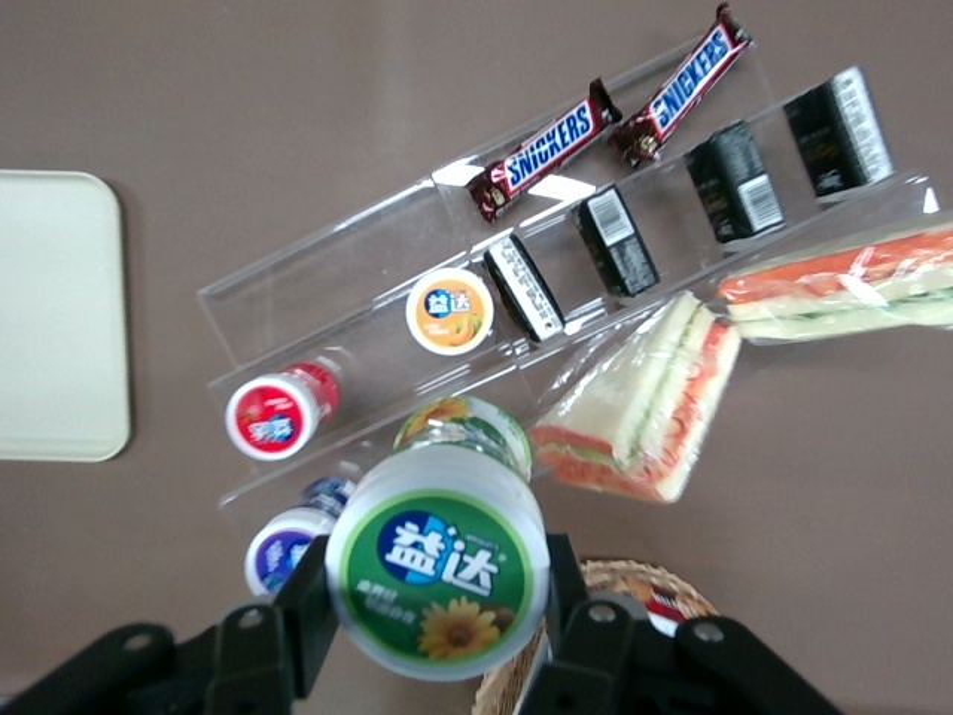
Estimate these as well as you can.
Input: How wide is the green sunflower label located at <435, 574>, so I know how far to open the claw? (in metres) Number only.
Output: 0.044
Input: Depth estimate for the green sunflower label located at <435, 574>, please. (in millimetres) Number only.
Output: 134
